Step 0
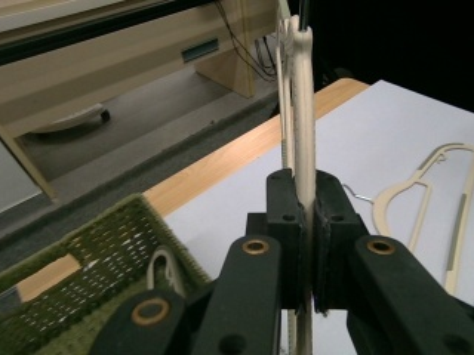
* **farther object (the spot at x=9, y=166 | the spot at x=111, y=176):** The spot at x=111, y=176
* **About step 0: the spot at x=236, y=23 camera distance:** 1.6 metres
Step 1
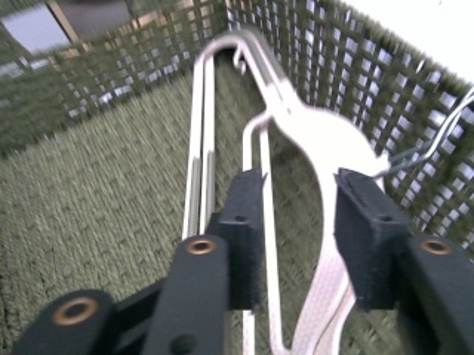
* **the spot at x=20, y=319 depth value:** 0.2 metres
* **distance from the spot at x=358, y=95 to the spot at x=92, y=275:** 0.2 metres
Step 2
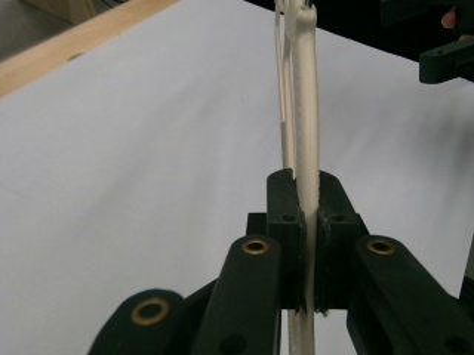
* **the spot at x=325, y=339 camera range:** 0.2 metres
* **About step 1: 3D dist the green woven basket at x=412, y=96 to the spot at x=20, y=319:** 0.3 metres
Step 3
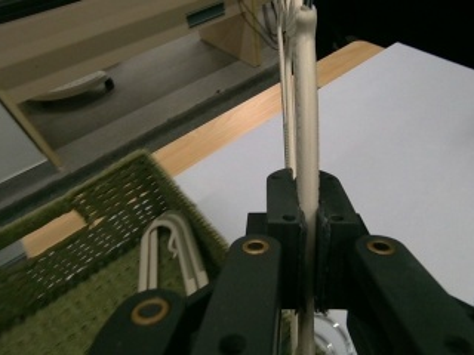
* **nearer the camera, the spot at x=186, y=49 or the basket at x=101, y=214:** The basket at x=101, y=214
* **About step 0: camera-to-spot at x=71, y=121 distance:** 1.7 metres
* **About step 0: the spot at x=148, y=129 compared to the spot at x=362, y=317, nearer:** The spot at x=362, y=317
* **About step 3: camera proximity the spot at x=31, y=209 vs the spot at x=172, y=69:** The spot at x=31, y=209
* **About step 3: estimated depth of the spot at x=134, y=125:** 1.6 metres
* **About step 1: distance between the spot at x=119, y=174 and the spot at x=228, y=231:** 0.2 metres
